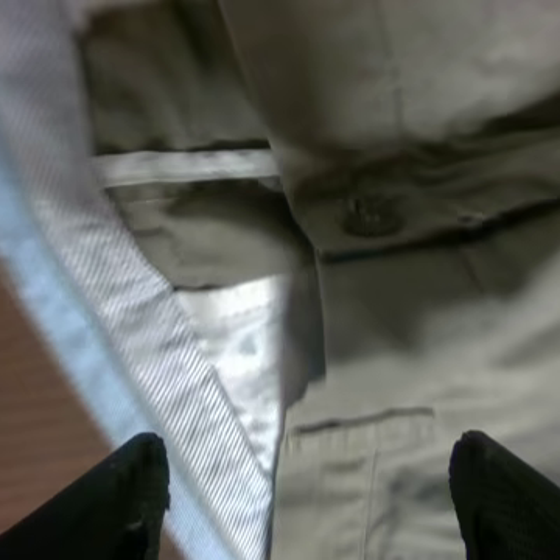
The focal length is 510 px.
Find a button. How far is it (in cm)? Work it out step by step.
Location: (372, 218)
Opposite edges: (344, 215), (400, 215)
Span in the image = 400 − 344 = 56 px
Physical span ≈ 1.8 cm
Depth = focal length × physical span / span in the image = 510 × 1.8 / 56 = 16.4 cm
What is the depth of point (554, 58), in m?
0.145
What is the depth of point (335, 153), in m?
0.145
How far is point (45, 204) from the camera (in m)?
0.139
